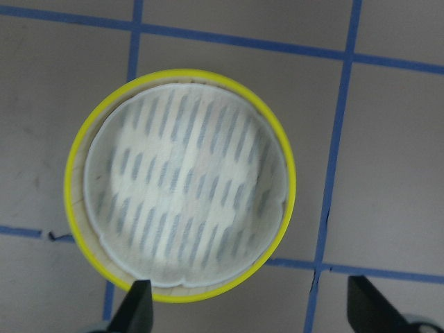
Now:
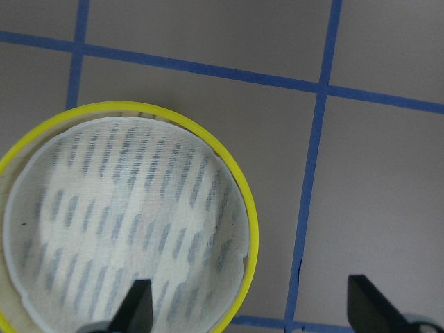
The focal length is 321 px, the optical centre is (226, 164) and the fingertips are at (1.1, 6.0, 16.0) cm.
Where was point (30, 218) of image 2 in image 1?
[103, 173]
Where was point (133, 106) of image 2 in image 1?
[191, 73]
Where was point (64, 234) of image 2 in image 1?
[131, 186]
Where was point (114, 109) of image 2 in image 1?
[173, 77]
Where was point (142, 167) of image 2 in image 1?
[195, 127]
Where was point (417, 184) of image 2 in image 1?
[433, 141]
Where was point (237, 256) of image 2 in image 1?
[276, 202]
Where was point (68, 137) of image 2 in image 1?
[134, 102]
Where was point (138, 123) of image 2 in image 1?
[191, 90]
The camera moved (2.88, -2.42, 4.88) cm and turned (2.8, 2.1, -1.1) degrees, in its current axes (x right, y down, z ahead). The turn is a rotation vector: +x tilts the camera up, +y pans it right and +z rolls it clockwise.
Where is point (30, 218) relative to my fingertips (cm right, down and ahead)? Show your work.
Same point in image 1: (103, 173)
Lens distortion: small
Without the rotation = (103, 173) rotated by (-2.8, -2.1, 1.1) degrees = (89, 186)
Disparity in x = 89 − 30 = 59 px
Pixels from centre = 89 − 226 = -137 px
Depth = (focal length × move right − pixels from centre × move ahead) ÷ disparity = (321 × 2.88 − (-137) × 4.88) ÷ 59 = (924.48 − (-668.56)) ÷ 59 = 1593.04 ÷ 59 = 27.0 cm
Right of the camera = (x − centre x) × depth ÷ focal length = (30 − 226) × 27.0 ÷ 321 = -16.5 cm
Down from the camera = (y − centre y) × depth ÷ focal length = (218 − 164) × 27.0 ÷ 321 = 4.5 cm
Offset = (right, down, depth) − fingertips = (-16.5, 4.5, 27.0) − (1.1, 6.0, 16.0) = (-17.6, -1.5, 11.0) cm
Is that point where the fingertips would close? no
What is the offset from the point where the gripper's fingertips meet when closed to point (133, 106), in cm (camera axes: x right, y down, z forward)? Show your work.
Same point in image 1: (191, 73)
Lens distortion: small
Without the rotation = (191, 73) rotated by (-2.8, -2.1, 1.1) degrees = (181, 89)
Disparity in x = 181 − 133 = 48 px
Pixels from centre = 181 − 226 = -45 px
Depth = (focal length × move right − pixels from centre × move ahead) ÷ disparity = (321 × 2.88 − (-45) × 4.88) ÷ 48 = (924.48 − (-219.6)) ÷ 48 = 1144.08 ÷ 48 = 23.8 cm
Right of the camera = (x − centre x) × depth ÷ focal length = (133 − 226) × 23.8 ÷ 321 = -6.9 cm
Down from the camera = (y − centre y) × depth ÷ focal length = (106 − 164) × 23.8 ÷ 321 = -4.3 cm
Offset = (right, down, depth) − fingertips = (-6.9, -4.3, 23.8) − (1.1, 6.0, 16.0) = (-8.0, -10.3, 7.8) cm
Is that point where the fingertips would close? no
